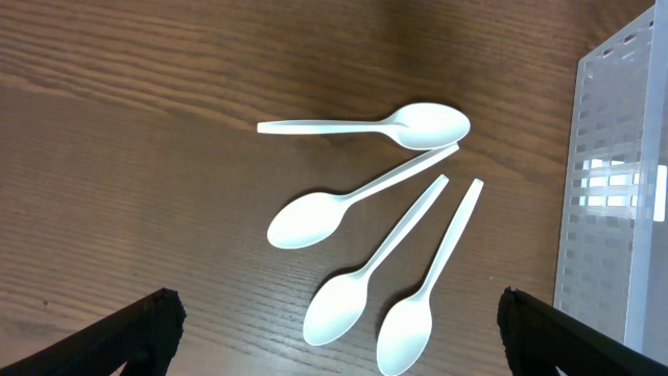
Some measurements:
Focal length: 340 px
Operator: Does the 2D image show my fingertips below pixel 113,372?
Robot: No.
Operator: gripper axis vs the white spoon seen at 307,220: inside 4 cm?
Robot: No.
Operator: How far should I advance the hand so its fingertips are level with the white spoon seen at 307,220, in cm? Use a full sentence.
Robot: The forward offset of the white spoon seen at 307,220 from the gripper's fingertips along the approach axis is 15.9 cm.
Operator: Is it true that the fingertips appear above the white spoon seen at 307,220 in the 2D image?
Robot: No.
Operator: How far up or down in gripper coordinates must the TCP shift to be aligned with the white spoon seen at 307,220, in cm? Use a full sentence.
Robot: The gripper's vertical error to the white spoon seen at 307,220, expressed in its own frame, is 6.9 cm down.
